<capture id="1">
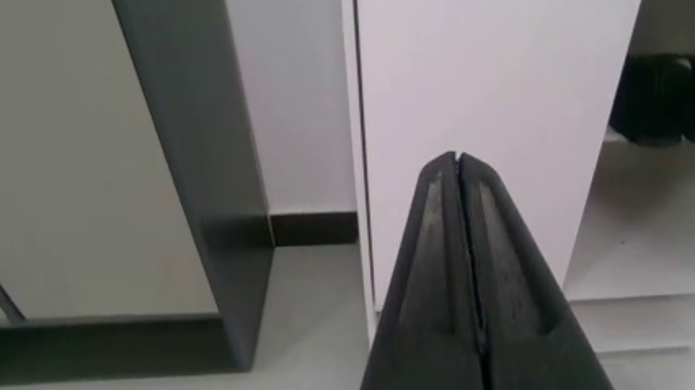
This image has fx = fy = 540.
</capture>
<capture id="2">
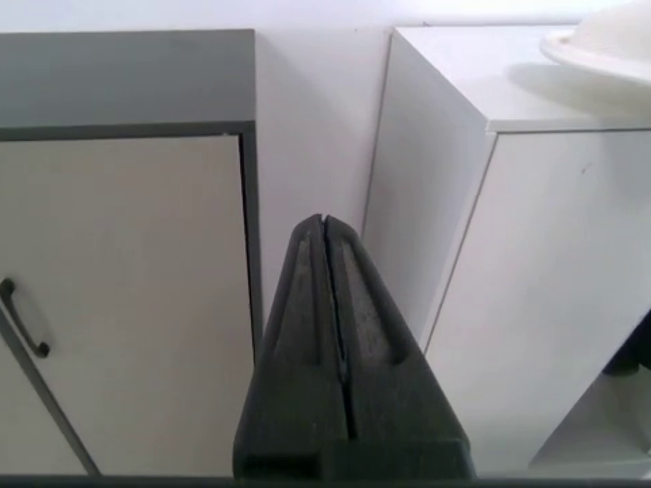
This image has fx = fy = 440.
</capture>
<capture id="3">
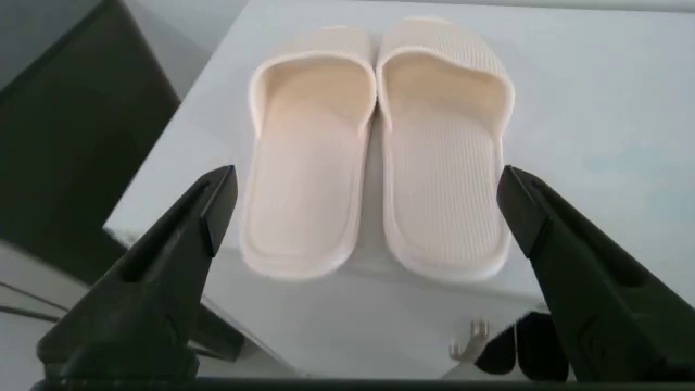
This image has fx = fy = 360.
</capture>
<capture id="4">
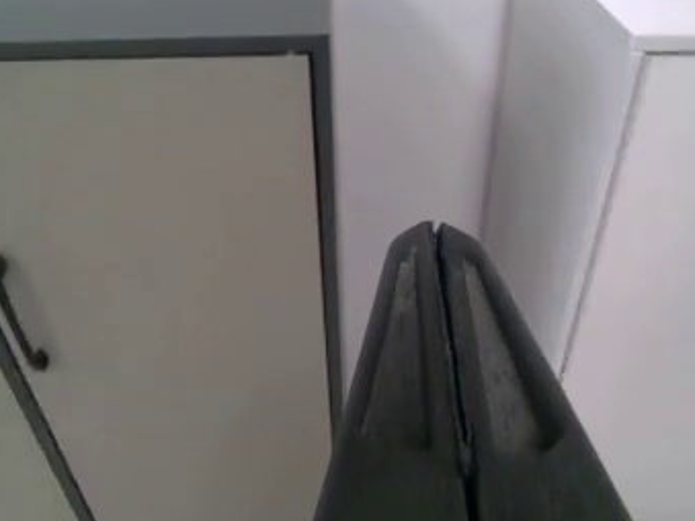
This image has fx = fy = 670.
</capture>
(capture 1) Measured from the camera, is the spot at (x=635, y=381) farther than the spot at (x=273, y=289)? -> no
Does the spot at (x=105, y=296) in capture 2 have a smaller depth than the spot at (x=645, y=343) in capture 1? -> yes
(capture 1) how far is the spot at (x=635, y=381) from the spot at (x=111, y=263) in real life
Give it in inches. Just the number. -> 25.7
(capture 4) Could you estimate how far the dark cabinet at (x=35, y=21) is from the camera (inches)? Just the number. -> 13.9
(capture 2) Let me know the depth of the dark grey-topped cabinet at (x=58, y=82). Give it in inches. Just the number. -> 12.8
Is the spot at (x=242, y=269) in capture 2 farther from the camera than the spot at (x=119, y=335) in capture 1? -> no
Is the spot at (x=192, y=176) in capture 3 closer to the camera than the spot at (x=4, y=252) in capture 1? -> yes
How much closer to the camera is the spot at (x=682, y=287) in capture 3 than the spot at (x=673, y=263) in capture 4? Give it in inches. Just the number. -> 8.8
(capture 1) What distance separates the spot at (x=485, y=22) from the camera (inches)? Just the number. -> 16.2
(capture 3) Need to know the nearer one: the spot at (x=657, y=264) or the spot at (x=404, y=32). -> spot at (x=657, y=264)
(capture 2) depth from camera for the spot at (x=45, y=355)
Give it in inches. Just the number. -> 15.6
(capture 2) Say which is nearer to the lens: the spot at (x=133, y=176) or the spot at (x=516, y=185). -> spot at (x=133, y=176)
